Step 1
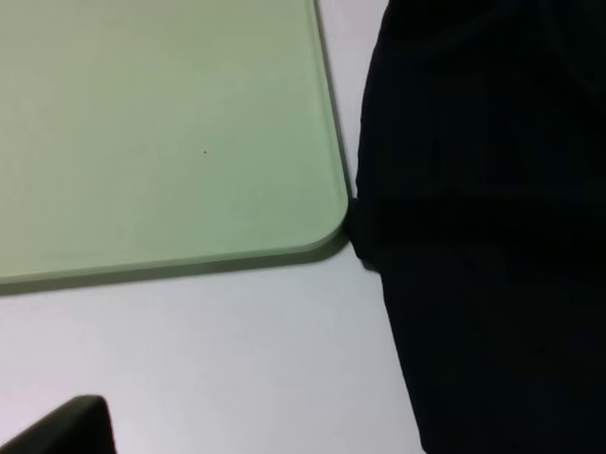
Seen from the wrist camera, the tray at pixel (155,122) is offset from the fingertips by 14 centimetres to the left.
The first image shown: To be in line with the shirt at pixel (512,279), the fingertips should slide 9 centimetres to the right.
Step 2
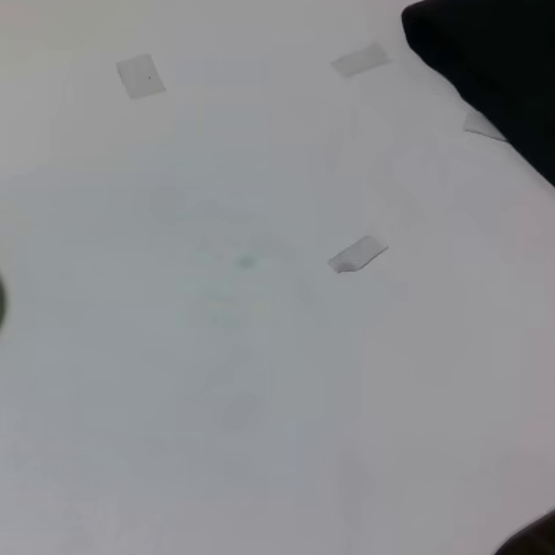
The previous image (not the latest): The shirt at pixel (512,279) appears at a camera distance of 41 centimetres.
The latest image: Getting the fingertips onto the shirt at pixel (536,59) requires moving 18 centimetres to the right, 2 centimetres up and 37 centimetres forward.
